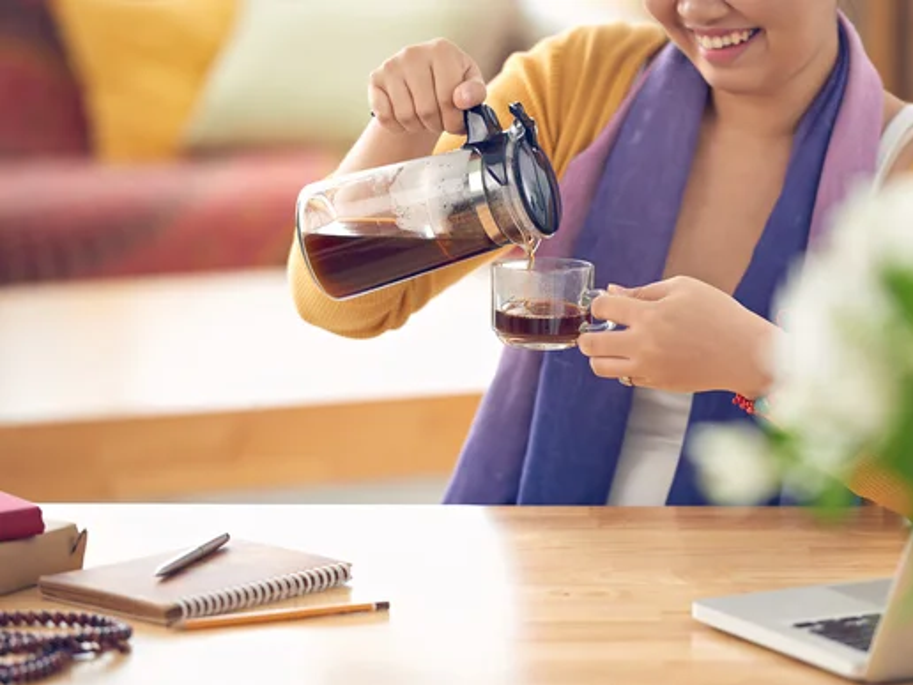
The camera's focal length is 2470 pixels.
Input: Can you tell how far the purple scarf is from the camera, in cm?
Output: About 264 cm
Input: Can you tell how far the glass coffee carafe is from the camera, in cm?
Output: About 223 cm
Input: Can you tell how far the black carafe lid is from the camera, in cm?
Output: About 217 cm
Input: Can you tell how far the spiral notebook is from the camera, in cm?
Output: About 195 cm
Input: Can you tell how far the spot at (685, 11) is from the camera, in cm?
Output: About 249 cm
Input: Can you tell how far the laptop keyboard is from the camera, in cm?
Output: About 185 cm
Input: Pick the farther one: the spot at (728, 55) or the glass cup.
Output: The spot at (728, 55)
